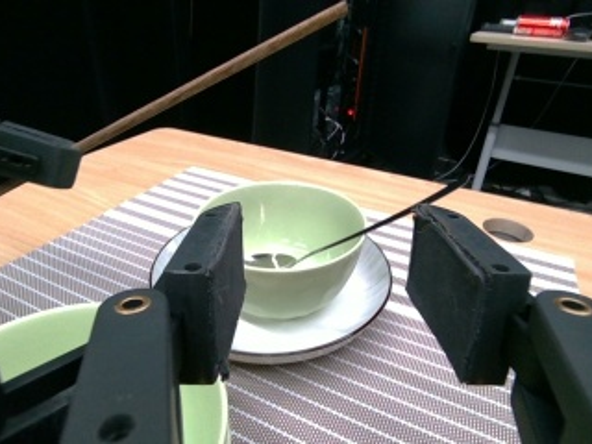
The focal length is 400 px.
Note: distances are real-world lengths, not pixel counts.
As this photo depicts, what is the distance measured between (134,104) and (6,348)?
4.486 ft

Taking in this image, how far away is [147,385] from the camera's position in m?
0.052

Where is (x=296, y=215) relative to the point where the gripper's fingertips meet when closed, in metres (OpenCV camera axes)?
(-0.008, -0.012, 0.222)

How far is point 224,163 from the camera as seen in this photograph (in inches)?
21.87

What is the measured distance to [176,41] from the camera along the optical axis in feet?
4.384

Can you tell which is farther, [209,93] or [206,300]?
[209,93]

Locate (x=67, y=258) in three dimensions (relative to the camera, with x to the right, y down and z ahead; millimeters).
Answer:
(-205, 32, 358)

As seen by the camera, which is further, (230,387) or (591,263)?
(591,263)

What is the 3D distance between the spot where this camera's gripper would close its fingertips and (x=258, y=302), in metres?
0.151

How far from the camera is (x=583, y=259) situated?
0.378m

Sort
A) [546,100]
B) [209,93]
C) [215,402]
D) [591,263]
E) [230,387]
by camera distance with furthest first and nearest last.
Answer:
[546,100], [209,93], [591,263], [230,387], [215,402]

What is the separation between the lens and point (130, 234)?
0.395m

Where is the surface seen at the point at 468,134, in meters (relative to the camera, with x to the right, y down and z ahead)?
(0.827, -0.421, 1.919)

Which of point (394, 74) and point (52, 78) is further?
point (394, 74)

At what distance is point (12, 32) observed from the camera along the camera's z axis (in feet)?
3.346

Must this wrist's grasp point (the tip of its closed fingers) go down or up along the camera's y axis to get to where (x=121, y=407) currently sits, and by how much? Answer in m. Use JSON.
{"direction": "down", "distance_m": 0.016}

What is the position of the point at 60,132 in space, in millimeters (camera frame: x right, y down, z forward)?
(-710, -270, 1201)

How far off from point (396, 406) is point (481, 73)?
6.195ft

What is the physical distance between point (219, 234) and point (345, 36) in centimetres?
200.3

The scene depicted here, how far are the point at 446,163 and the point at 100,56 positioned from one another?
5.217 feet

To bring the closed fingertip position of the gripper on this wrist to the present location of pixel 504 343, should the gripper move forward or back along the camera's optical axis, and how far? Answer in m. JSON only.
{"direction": "back", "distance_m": 0.037}

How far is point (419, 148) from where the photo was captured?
66.18 inches

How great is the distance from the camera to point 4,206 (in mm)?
438

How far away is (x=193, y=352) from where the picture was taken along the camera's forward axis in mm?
75

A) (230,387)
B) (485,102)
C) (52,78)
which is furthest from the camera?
(485,102)

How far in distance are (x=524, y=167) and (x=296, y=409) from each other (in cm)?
208.6

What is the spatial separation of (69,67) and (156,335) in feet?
4.459
